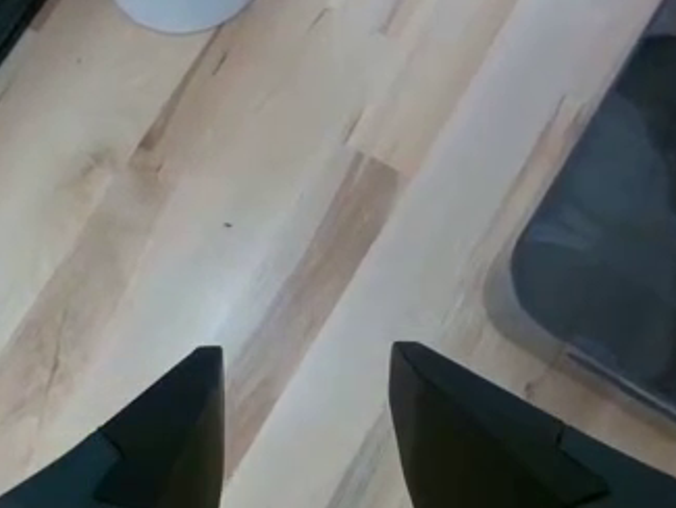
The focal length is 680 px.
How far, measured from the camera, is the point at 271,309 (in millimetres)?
332

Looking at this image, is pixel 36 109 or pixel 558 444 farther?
pixel 36 109

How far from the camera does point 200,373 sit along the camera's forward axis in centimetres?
9.1

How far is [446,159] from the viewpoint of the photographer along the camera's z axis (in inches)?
13.88

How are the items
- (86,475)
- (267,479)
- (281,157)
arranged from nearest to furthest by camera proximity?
(86,475), (267,479), (281,157)

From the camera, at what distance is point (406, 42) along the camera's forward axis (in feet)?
1.203

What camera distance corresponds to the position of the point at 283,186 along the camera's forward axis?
1.137ft

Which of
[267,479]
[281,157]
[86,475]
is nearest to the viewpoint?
[86,475]

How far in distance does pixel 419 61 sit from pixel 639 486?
32.3 cm

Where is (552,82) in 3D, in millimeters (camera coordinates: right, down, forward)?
(108, -88, 364)

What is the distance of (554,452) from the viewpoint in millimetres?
72

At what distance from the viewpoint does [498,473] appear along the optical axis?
73mm

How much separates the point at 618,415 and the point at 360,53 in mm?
218

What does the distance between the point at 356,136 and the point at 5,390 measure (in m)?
0.220

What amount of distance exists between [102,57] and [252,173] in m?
0.110

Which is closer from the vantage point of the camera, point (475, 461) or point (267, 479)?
point (475, 461)

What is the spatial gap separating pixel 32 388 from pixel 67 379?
0.061ft

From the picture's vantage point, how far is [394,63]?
364 millimetres

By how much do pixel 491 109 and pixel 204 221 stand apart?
158mm

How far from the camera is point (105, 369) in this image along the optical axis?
0.321 m

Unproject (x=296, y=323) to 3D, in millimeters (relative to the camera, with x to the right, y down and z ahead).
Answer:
(-22, 34, 331)

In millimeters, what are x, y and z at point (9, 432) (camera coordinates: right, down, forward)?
(-162, 88, 311)

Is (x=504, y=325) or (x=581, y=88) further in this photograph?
(x=581, y=88)
